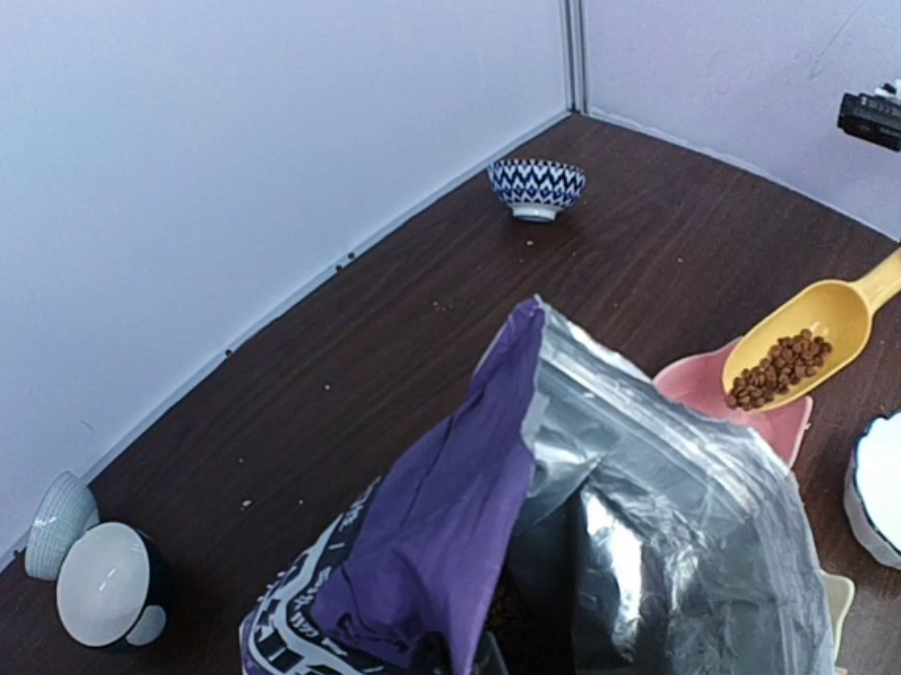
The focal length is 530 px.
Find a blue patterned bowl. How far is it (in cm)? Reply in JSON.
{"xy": [536, 189], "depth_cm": 54.8}
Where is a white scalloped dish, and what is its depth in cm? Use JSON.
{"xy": [893, 480], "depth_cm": 33.3}
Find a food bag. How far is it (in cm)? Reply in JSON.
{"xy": [641, 520], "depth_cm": 17.6}
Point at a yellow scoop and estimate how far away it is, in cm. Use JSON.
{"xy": [837, 310], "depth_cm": 29.6}
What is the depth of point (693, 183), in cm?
62.4
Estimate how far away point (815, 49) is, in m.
0.48
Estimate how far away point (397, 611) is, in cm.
10.3
